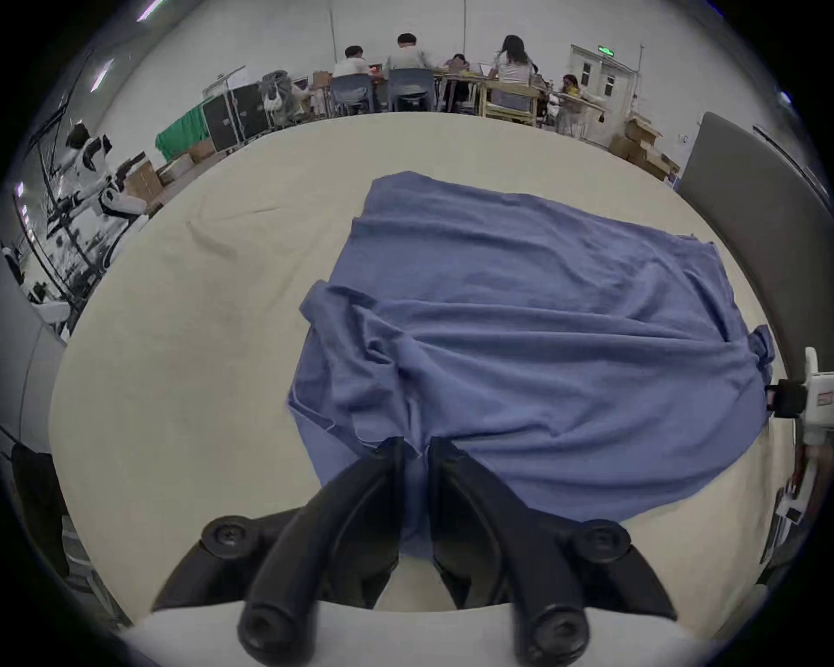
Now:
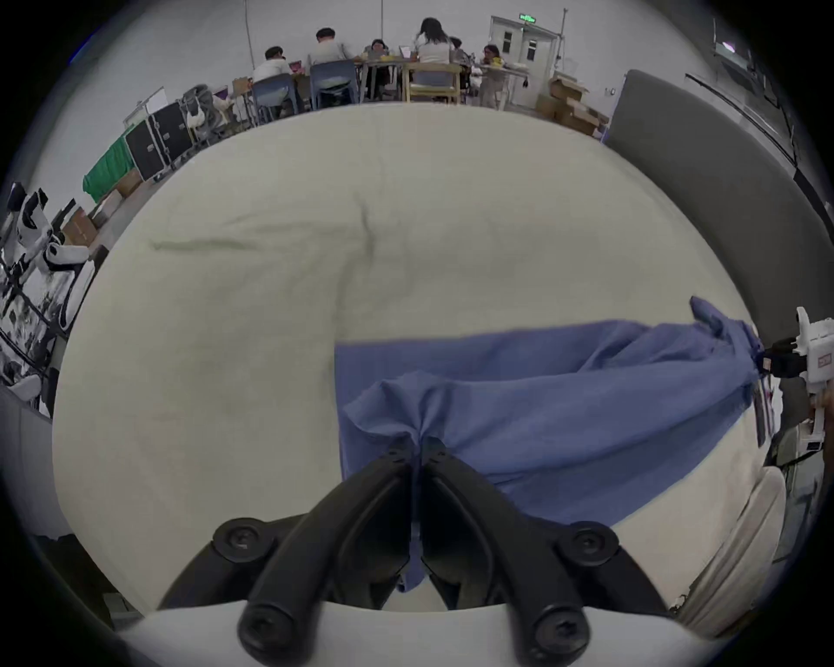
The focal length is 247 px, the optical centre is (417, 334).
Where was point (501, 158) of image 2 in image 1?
[572, 190]
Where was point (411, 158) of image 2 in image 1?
[470, 173]
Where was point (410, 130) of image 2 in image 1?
[476, 144]
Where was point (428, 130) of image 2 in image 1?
[496, 148]
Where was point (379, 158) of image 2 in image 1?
[434, 169]
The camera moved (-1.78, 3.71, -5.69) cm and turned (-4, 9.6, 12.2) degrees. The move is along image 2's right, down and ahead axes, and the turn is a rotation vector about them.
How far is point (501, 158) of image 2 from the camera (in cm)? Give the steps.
In image 1: (572, 190)
Lens distortion: too large to triangulate
Depth by eye ~ 39.2 cm
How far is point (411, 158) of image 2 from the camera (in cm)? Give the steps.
In image 1: (470, 173)
Lens distortion: too large to triangulate
Depth by eye ~ 36.8 cm
